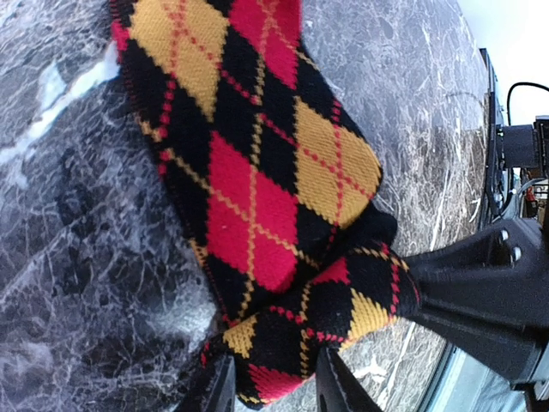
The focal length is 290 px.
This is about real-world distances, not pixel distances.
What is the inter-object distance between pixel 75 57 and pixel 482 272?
15.2cm

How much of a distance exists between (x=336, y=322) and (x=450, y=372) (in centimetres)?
30.2

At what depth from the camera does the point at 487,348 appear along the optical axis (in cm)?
8.2

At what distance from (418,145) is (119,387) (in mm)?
206

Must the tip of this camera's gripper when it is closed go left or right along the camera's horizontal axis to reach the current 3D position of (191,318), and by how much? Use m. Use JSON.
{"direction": "left", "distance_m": 0.027}

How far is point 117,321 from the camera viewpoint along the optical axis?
0.246ft

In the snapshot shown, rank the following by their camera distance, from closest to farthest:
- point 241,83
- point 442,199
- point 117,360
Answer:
point 117,360 → point 241,83 → point 442,199

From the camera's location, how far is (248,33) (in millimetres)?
97

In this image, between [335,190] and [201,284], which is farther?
[335,190]

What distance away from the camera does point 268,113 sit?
102mm

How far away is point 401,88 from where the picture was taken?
165 mm

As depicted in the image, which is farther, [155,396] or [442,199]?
[442,199]

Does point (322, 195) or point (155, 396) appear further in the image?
point (322, 195)

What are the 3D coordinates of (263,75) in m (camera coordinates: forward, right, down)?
(0.101, -0.001, -0.048)

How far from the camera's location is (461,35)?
0.281 meters

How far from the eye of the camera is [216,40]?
9.0cm

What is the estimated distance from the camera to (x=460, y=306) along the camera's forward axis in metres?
0.089

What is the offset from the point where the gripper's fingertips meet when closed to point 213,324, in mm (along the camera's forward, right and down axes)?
(1, -21, -14)

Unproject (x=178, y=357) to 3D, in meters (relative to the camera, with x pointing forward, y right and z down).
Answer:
(0.086, -0.029, 0.050)

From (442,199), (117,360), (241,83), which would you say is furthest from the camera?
(442,199)

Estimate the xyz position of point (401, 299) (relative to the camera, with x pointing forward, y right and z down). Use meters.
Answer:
(0.094, 0.047, 0.033)

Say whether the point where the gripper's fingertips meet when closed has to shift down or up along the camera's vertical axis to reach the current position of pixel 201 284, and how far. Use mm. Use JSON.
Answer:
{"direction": "up", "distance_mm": 29}

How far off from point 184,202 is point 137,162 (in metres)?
0.018

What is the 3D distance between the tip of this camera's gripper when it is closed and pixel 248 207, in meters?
0.055

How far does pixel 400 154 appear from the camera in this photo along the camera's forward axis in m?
0.161

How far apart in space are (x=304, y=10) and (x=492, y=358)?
169mm

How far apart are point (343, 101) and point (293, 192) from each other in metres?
0.058
